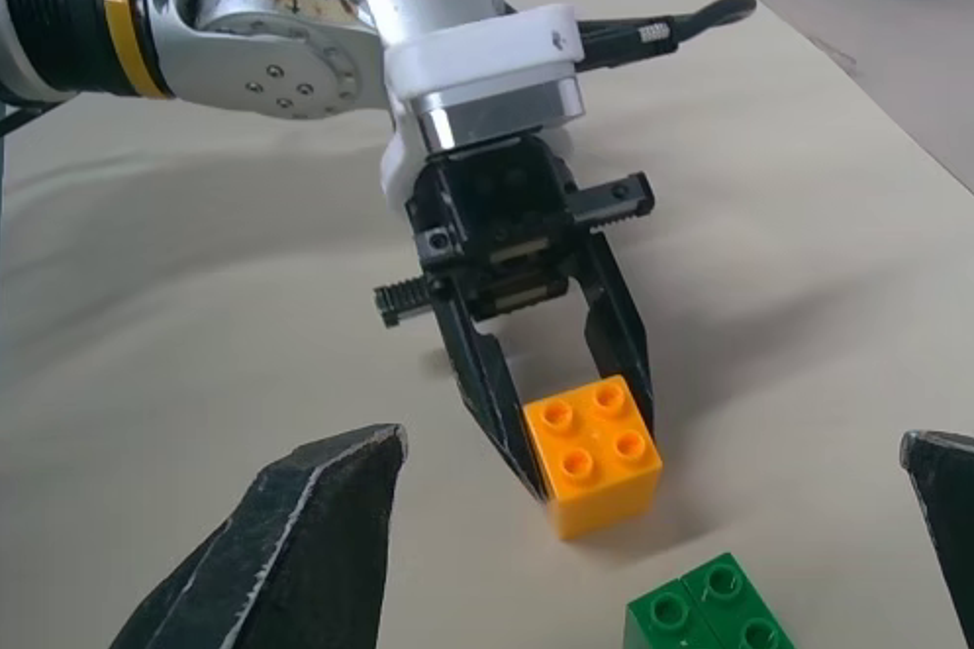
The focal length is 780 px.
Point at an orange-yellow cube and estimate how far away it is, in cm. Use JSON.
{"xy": [598, 455], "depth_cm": 21.3}
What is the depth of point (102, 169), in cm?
33.5
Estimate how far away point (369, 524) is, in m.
0.088
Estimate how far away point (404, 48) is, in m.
0.201
